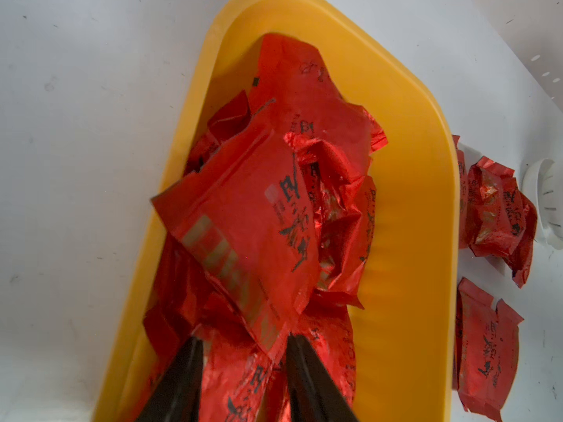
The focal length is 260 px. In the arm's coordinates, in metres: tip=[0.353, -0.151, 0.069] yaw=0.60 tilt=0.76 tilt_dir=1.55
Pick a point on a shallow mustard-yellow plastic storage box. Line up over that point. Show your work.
Shallow mustard-yellow plastic storage box: pixel (404, 322)
Where the gripper would land: (239, 338)
Offset right in the image ≈ 0.110 m
Offset up in the image ≈ -0.012 m, ignoring height (the point only appears above the landing spot because of the viewpoint)
Image right, in the arm's axes = (cos(yaw), sin(yaw)) = (cos(0.60), sin(0.60)) = (0.825, 0.565)
Image up, in the arm's axes = (-sin(yaw), cos(yaw)) = (-0.565, 0.825)
Move = offset right × image right + offset up × image up = 0.110 × (0.825, 0.565) + (-0.012) × (-0.565, 0.825) = (0.098, 0.052) m
Target = tip + move = (0.353, -0.151) + (0.098, 0.052) = (0.451, -0.099) m
Length of the move = √(0.098² + 0.052²) = 0.111 m
Lined up already (within 0.02 m)? 0.111 ≥ 0.02, so no
